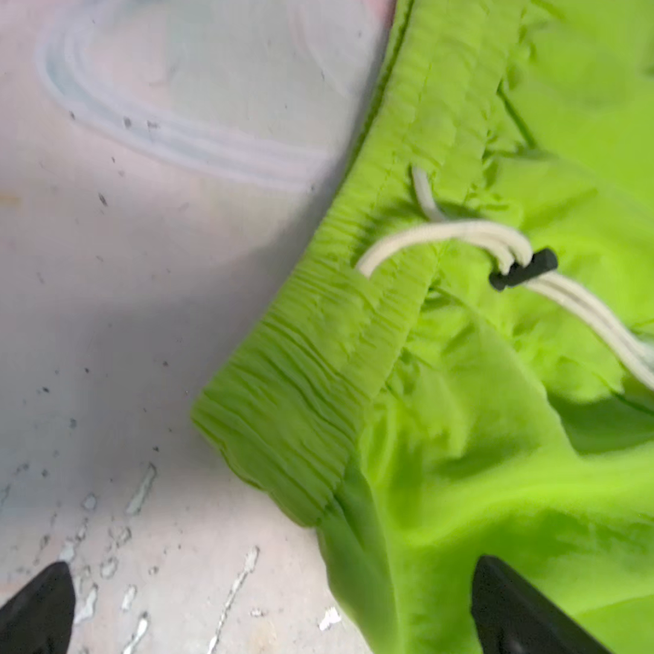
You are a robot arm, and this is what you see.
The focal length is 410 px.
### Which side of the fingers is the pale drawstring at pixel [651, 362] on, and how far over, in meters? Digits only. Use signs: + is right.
+0.170

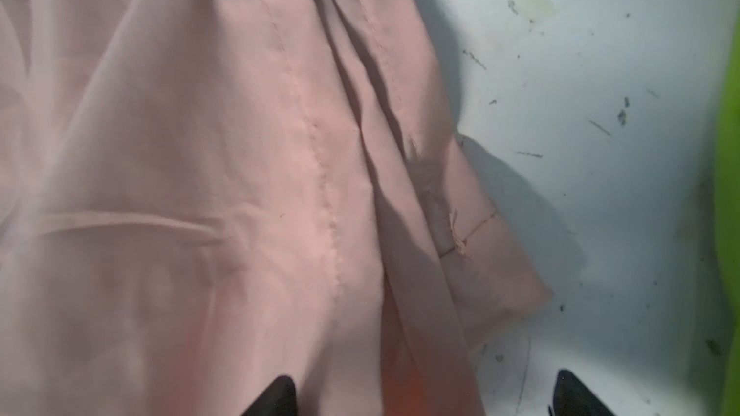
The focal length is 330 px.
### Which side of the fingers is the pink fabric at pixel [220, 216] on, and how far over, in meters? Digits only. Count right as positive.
-0.067

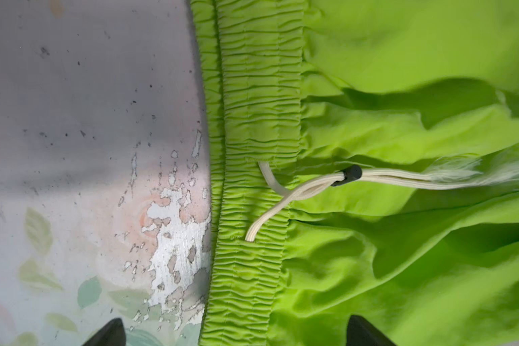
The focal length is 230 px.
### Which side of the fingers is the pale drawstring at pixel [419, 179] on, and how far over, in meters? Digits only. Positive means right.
+0.132

